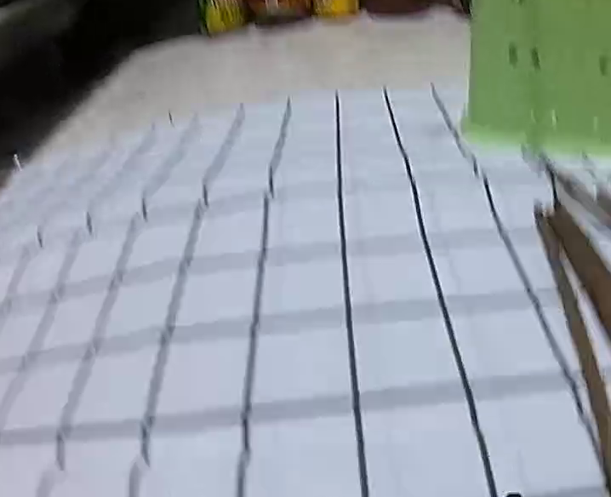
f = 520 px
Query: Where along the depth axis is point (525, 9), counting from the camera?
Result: 27.2 cm.
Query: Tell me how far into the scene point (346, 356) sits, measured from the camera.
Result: The camera is 19.5 cm from point (346, 356).
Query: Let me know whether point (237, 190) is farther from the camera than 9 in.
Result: yep
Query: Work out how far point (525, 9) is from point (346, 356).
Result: roughly 23.0 cm
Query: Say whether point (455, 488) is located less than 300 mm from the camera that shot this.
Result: yep
